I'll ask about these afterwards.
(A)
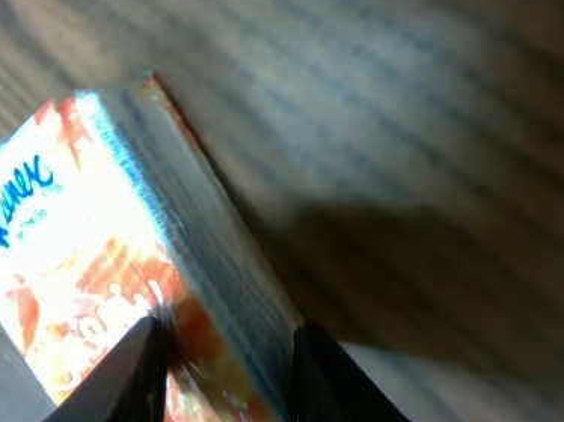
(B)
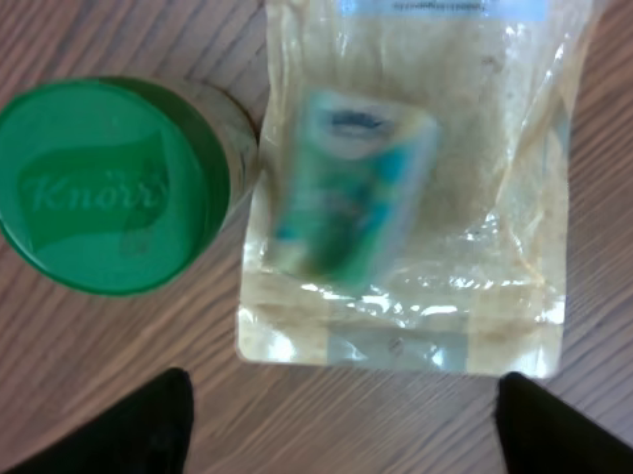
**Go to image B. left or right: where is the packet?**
Right.

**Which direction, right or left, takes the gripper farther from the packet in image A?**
Right.

